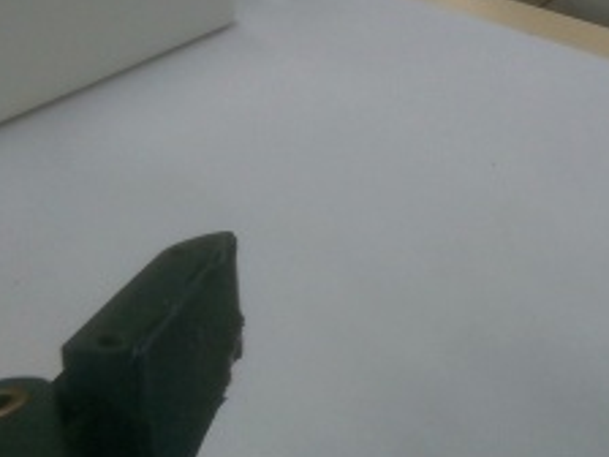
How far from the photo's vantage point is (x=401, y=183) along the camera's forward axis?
0.298 m

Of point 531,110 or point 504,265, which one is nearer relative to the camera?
point 504,265

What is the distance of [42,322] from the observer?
256 millimetres

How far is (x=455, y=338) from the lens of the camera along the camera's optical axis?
8.89 inches

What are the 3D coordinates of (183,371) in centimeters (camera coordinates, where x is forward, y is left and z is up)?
(7.8, 1.5, -1.8)

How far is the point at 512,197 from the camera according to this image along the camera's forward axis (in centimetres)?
28.2

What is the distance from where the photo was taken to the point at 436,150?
316 mm

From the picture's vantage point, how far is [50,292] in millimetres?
267

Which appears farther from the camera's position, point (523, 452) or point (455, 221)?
point (455, 221)

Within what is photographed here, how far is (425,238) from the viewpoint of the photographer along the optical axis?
0.268 metres

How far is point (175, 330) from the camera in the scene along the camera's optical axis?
7.6 centimetres

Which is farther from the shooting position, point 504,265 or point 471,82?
point 471,82

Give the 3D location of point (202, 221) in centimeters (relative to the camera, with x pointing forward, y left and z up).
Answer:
(29.2, 4.7, 0.3)

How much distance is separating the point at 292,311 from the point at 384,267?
0.045 m

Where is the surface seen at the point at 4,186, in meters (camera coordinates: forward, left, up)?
(0.325, 0.151, 0.021)

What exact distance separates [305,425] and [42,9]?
0.275 m

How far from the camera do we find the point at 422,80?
1.221ft

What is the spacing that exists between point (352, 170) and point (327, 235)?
0.051 m

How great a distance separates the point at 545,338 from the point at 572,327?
0.51 inches

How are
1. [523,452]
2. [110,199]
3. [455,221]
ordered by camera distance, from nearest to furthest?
[523,452] < [455,221] < [110,199]

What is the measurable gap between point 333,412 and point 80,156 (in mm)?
210

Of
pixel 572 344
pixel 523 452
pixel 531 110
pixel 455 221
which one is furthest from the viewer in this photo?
pixel 531 110

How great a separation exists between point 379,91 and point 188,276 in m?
0.304
